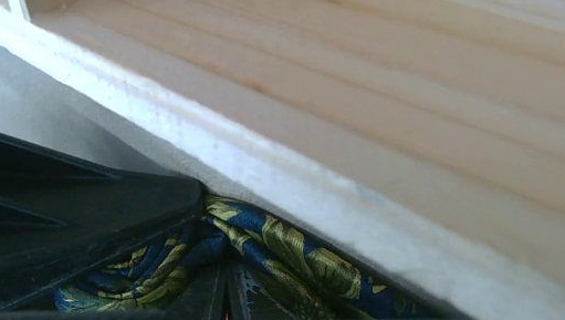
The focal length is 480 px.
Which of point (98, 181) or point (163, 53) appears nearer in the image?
point (163, 53)

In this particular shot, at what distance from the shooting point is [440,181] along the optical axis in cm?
3.5

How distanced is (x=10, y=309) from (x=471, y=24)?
0.390 feet

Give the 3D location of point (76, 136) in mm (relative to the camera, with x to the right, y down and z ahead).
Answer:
(-80, -9, 180)

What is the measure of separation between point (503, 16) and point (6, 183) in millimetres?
141

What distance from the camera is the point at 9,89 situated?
0.20 meters

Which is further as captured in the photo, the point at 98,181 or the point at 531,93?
the point at 98,181

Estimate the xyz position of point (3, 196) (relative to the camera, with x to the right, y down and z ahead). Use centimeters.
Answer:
(-8.3, 1.1, 13.6)

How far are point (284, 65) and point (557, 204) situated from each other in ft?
0.08

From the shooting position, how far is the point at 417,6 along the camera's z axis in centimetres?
5.5

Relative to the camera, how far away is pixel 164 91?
41mm

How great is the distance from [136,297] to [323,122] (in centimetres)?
11.0

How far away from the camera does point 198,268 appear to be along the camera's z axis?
0.13 metres

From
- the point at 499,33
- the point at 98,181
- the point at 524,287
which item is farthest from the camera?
the point at 98,181

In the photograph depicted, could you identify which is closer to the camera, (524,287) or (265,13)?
(524,287)

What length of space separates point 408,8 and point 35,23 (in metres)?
0.04

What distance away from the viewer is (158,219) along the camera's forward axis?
0.13 meters

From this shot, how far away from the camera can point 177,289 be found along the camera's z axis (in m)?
0.11

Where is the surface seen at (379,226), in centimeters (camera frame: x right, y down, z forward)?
(0.7, 0.5, 3.4)

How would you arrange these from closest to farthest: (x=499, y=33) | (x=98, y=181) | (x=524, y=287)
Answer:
(x=524, y=287), (x=499, y=33), (x=98, y=181)

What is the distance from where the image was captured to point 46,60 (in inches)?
1.95

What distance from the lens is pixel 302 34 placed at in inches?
1.92
